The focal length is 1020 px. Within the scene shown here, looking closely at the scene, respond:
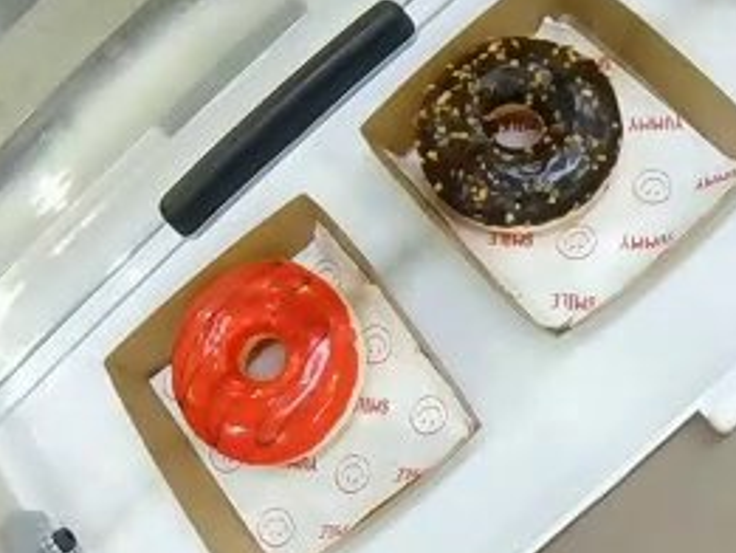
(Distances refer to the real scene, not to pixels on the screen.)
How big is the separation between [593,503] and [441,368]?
0.297ft

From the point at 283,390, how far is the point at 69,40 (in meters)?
1.455

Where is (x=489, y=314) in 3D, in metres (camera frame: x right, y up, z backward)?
(0.055, -0.017, -0.461)

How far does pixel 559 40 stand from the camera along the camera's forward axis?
0.478 meters

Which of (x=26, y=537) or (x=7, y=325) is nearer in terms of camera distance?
(x=7, y=325)

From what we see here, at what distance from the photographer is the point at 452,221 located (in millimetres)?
462

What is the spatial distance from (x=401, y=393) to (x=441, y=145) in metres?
0.114

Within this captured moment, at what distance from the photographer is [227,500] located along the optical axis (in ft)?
1.541

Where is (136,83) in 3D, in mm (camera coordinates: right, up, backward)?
(-77, 66, -334)

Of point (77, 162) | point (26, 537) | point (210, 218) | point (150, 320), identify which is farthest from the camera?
point (150, 320)

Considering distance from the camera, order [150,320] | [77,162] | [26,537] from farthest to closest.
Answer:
[150,320], [26,537], [77,162]

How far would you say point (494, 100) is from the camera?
0.459 m

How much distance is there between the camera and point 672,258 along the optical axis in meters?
0.440

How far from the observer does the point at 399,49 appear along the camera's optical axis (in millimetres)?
298

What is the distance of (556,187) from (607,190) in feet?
0.089

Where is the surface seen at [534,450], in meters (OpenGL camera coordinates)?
(0.073, -0.075, -0.437)

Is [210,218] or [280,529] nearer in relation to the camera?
[210,218]

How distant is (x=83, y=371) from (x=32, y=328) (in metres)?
0.203

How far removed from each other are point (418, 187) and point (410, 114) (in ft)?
0.115

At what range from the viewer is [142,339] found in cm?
48.1

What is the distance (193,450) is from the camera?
48.1cm

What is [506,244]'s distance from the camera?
0.455m
